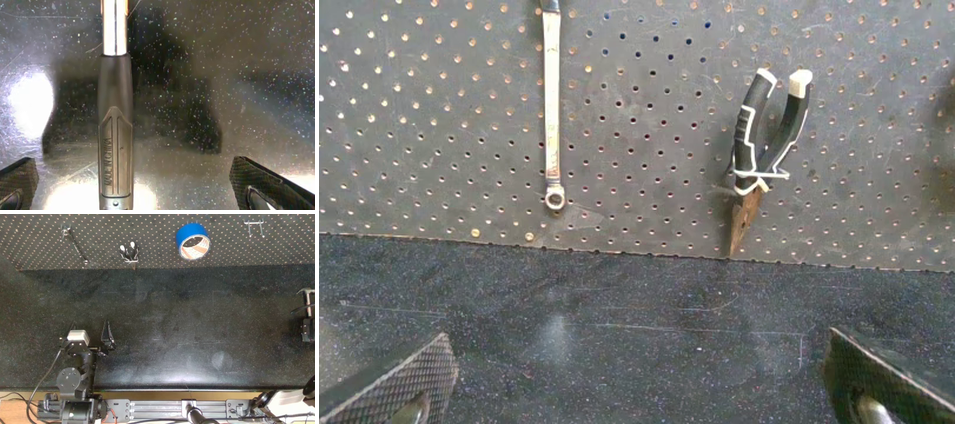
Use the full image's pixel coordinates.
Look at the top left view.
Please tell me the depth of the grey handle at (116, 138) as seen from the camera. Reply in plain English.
The depth is 9.6 cm.
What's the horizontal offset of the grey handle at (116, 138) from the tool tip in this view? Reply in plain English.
It's 0.9 cm left.
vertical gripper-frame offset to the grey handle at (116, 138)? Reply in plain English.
It's 1.1 cm up.
